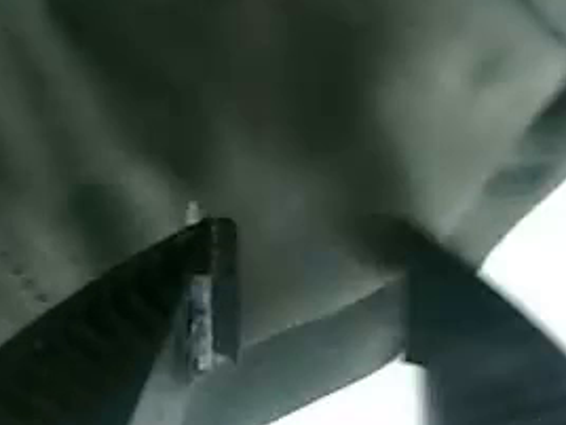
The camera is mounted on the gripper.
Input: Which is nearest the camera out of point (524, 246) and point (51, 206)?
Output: point (51, 206)
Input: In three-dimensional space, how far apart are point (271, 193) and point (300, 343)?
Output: 1.0 inches
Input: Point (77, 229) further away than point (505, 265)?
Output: no
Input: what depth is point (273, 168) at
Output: 5.1 inches
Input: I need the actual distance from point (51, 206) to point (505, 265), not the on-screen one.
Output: 2.8 inches
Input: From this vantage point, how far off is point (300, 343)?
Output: 5.6 inches
